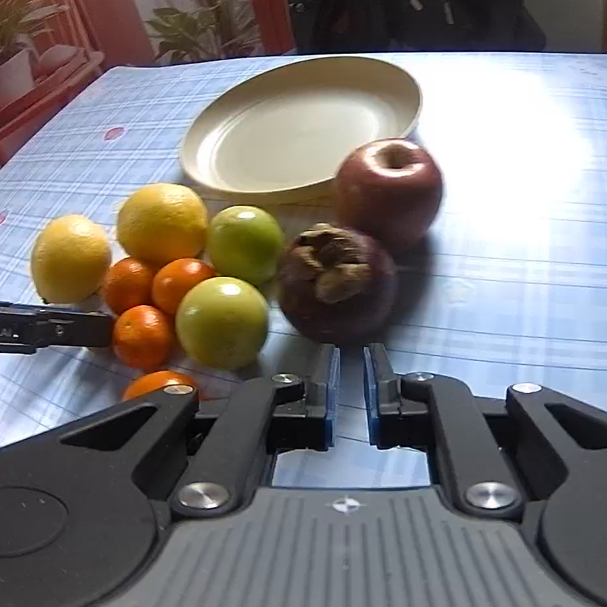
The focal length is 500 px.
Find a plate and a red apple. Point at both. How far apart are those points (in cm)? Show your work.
Plate: at (275, 140), depth ~ 38.0 cm
Red apple: at (388, 190), depth ~ 24.2 cm
Difference across the image ~ 9.2 cm
Depth difference = 38.0 - 24.2 = 13.8 cm
Distance = sqrt(difference across the image**2 + depth difference**2) = sqrt(9.2**2 + 13.8**2) = 16.6 cm
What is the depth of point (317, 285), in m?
0.208
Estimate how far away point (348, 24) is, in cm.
115.6
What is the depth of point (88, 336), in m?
0.235
